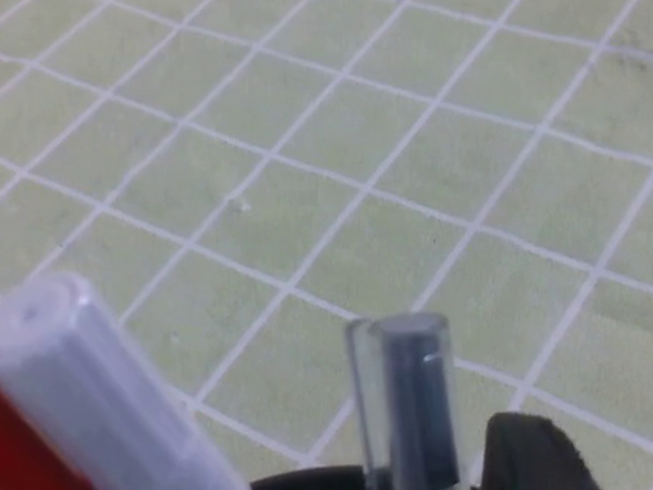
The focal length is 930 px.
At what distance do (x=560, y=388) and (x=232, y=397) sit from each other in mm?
90

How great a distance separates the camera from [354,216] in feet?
0.992

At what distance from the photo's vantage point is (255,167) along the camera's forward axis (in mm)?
323

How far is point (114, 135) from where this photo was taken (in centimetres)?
34.4

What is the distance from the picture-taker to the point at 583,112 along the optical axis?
0.321 meters

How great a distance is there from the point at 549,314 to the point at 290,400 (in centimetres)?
7.8

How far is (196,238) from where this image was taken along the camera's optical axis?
304 millimetres

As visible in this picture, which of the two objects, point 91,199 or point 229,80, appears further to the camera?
point 229,80

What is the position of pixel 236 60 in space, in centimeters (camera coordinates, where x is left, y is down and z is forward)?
(3.5, -7.2, 36.4)

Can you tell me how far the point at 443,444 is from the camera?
10.4 centimetres

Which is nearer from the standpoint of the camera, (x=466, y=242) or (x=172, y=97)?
(x=466, y=242)

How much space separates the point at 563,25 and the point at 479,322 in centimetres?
13.9

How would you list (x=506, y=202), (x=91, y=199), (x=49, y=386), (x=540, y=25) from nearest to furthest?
(x=49, y=386), (x=506, y=202), (x=91, y=199), (x=540, y=25)

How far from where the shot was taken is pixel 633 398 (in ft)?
0.814

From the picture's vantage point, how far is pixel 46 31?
0.393 meters

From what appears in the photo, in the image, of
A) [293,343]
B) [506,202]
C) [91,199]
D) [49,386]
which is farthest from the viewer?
[91,199]

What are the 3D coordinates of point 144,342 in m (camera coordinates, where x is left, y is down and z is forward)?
(0.055, 0.030, 0.279)

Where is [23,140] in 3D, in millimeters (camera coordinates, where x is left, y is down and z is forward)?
(114, -40, 348)

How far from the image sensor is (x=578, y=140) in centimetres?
31.3

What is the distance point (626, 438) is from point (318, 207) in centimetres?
12.0

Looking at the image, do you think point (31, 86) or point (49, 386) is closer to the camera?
point (49, 386)

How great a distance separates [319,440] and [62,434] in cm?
16.0

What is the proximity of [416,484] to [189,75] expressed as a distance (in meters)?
0.286
